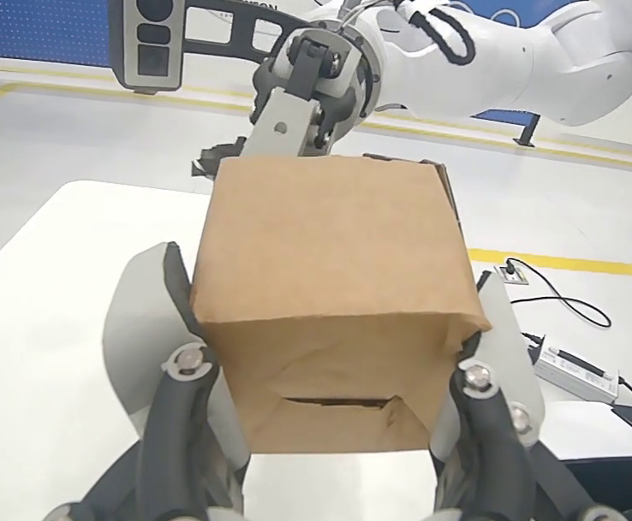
<question>Length of the straight line joining the spot at column 594, row 175 and the spot at column 189, row 378? Use cm.</question>
<answer>340.4 cm</answer>
<question>What's the camera depth reading for the spot at column 336, row 519? Use cm.</question>
<answer>30.2 cm</answer>
<question>In this image, which is closer: the spot at column 420, row 238 or the spot at column 144, row 296?</question>
<answer>the spot at column 144, row 296</answer>
<question>From the camera, how far is the spot at column 594, row 175? Use cm.</question>
<answer>276.9 cm</answer>
